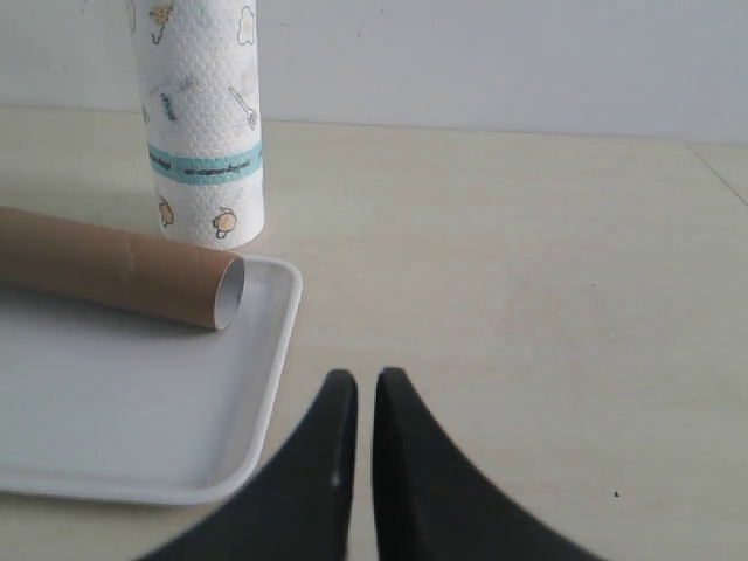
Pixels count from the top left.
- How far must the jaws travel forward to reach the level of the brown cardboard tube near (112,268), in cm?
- Approximately 23.2 cm.
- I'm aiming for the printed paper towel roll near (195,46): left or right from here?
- left
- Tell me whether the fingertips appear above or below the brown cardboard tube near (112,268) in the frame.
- The fingertips appear below the brown cardboard tube near (112,268) in the frame.
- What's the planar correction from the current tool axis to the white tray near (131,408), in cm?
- It's 13.1 cm left and 12.0 cm down in the gripper's frame.
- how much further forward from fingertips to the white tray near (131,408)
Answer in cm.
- Still 17.3 cm.
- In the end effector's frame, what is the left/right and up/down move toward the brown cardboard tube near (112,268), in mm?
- Shift 157 mm left and 60 mm down.
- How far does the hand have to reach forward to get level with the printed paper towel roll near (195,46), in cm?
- Close to 28.6 cm.
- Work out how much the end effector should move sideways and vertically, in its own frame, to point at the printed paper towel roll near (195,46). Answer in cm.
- Move 10.7 cm left and 6.8 cm up.
